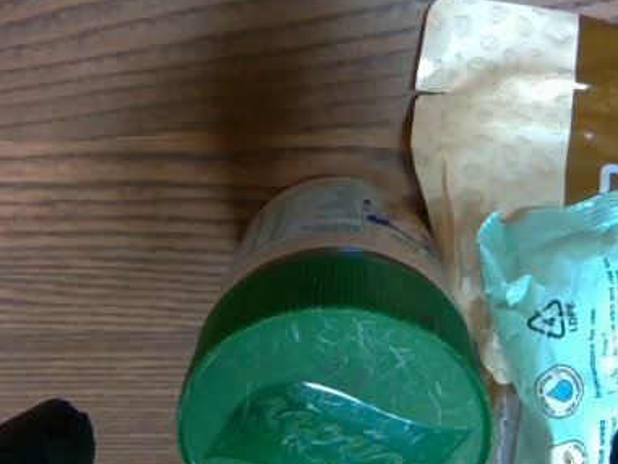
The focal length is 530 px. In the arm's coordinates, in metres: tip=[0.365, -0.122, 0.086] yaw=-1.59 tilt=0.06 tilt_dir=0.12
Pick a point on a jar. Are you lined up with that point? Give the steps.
Jar: at (331, 421)
Going straight down, the gripper lands at: (334, 401)
Offset right in the picture ≈ -0.001 m
Offset up in the picture ≈ -0.005 m
Picture right, in the arm's axes = (cos(yaw), sin(yaw)) = (cos(-1.59), sin(-1.59)) = (-0.019, -1.000)
Picture up, in the arm's axes = (-sin(yaw), cos(yaw)) = (1.000, -0.019)
Move = offset right × picture right + offset up × picture up = -0.001 × (-0.019, -1.000) + (-0.005) × (1.000, -0.019) = (-0.005, 0.001) m
Target = tip + move = (0.365, -0.122) + (-0.005, 0.001) = (0.360, -0.121) m
Length of the move = √((-0.005)² + 0.001²) = 0.005 m
Lined up (within 0.02 m)? 0.005 < 0.02, so yes
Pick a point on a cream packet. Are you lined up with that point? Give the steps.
Cream packet: at (587, 106)
Going straight down, the gripper lands at: (334, 401)
Offset right in the picture ≈ 0.067 m
Offset up in the picture ≈ 0.048 m
Picture right, in the arm's axes = (cos(yaw), sin(yaw)) = (cos(-1.59), sin(-1.59)) = (-0.019, -1.000)
Picture up, in the arm's axes = (-sin(yaw), cos(yaw)) = (1.000, -0.019)
Move = offset right × picture right + offset up × picture up = 0.067 × (-0.019, -1.000) + 0.048 × (1.000, -0.019) = (0.047, -0.068) m
Target = tip + move = (0.365, -0.122) + (0.047, -0.068) = (0.412, -0.190) m
Length of the move = √(0.047² + (-0.068)²) = 0.083 m
Lined up (within 0.02 m)? 0.083 ≥ 0.02, so no
